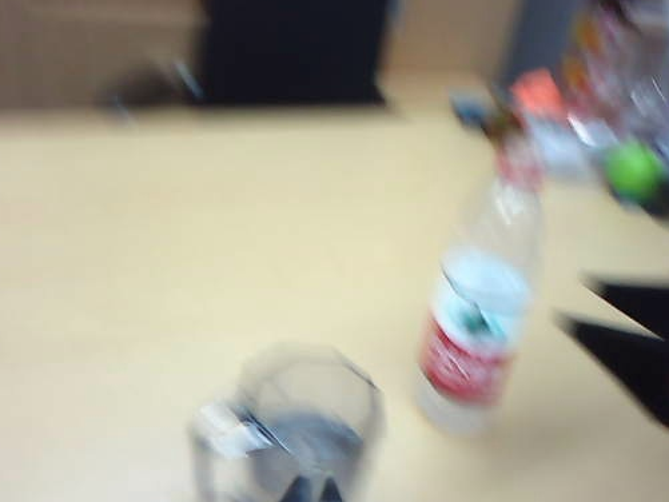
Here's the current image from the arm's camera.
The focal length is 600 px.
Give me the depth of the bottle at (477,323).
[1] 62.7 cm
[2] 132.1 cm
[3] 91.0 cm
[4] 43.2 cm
[4]
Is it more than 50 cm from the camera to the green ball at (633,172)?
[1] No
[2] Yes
[2]
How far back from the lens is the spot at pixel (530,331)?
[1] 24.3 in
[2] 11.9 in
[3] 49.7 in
[1]
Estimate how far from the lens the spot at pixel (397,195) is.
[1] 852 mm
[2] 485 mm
[1]
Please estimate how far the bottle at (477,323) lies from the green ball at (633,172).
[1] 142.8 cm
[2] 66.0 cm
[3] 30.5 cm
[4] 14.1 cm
[2]
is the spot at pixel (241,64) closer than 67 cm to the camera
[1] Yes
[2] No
[2]
